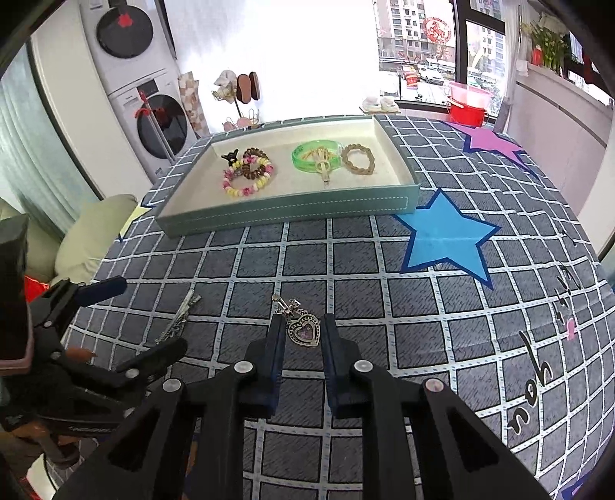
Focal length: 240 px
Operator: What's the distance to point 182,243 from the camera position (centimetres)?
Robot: about 25 centimetres
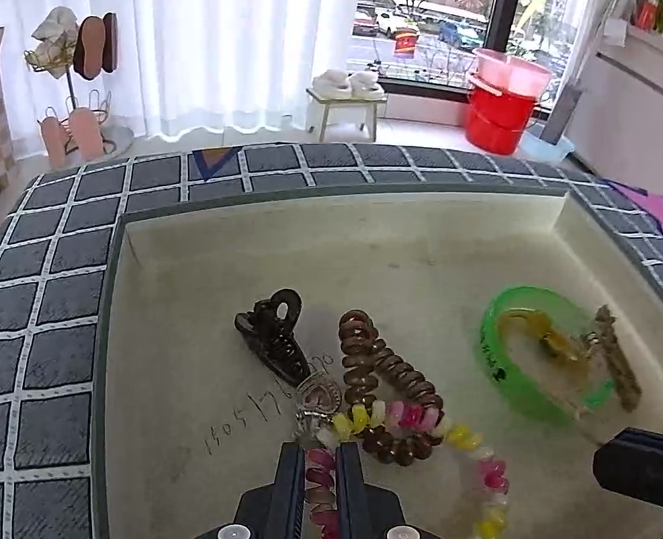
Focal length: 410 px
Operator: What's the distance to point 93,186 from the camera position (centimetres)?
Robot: about 27 centimetres
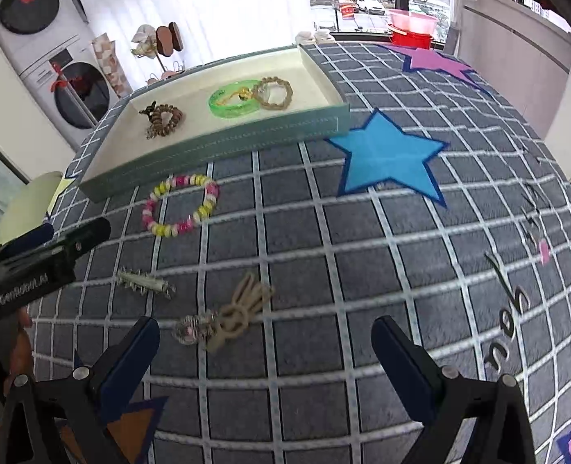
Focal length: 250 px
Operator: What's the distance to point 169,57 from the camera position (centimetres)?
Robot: about 140 centimetres
